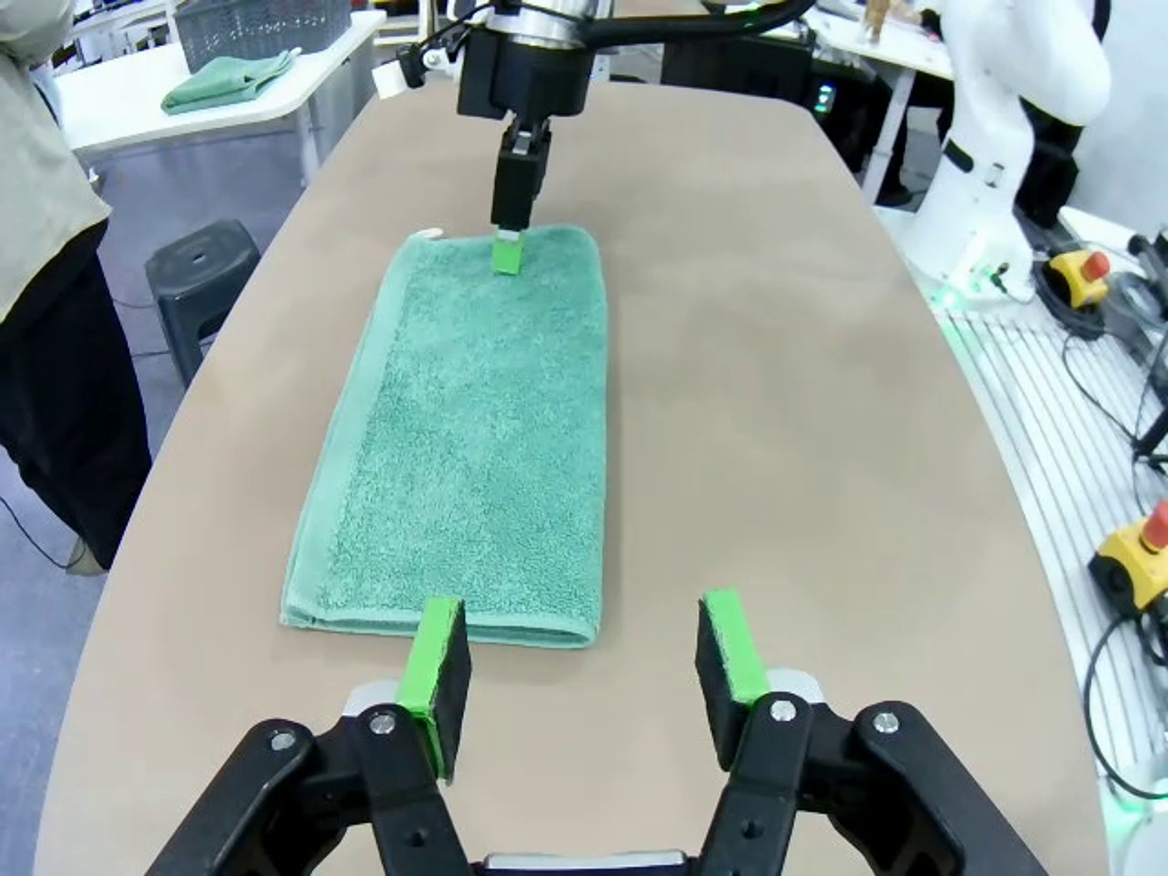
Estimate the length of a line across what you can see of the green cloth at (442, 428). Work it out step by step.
True size ≈ 17.8 cm
Opposite edges: (332, 420), (605, 441)
Size in the image = √((605 − 332)² + (441 − 420)²) = 274 px
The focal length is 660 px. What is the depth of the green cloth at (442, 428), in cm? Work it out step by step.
Distance from the camera = focal length × true size ÷ size in the image = 660 × 17.8 ÷ 274 = 42.9 cm
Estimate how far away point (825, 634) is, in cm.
33.6
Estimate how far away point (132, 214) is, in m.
2.217
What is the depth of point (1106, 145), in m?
1.870
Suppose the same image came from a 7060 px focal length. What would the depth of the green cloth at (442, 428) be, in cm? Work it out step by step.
Distance from the camera = focal length × true size ÷ size in the image = 7060 × 17.8 ÷ 274 = 458.6 cm
